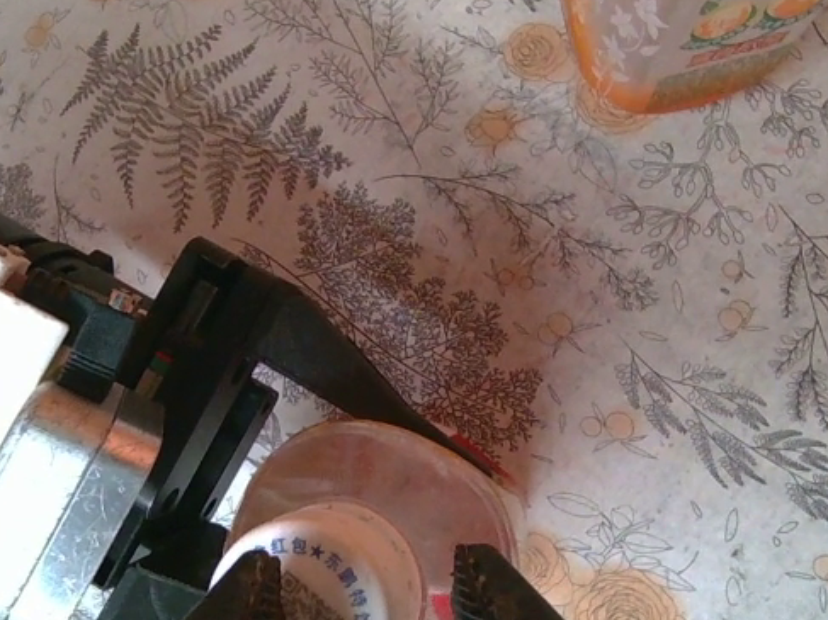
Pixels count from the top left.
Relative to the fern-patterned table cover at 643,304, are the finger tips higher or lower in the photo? The finger tips are lower in the photo.
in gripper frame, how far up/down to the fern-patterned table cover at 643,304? The up/down offset of the fern-patterned table cover at 643,304 from the tool axis, in the gripper's own frame, is 30 millimeters down.
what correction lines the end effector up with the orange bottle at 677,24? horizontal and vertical Before approaching the orange bottle at 677,24, the arm must first move 94 millimeters to the right and 72 millimeters up.
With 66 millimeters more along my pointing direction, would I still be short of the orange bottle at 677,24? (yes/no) Yes.
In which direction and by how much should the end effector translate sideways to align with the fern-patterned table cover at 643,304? The horizontal offset in the image from the tool tip to the fern-patterned table cover at 643,304 is 115 millimeters to the right.
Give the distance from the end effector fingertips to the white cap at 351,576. The separation between the fingertips and the white cap at 351,576 measures 3 millimeters.
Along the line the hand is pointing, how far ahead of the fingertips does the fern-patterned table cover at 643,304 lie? The along-axis distance from the fingertips to the fern-patterned table cover at 643,304 works out to 180 millimeters.
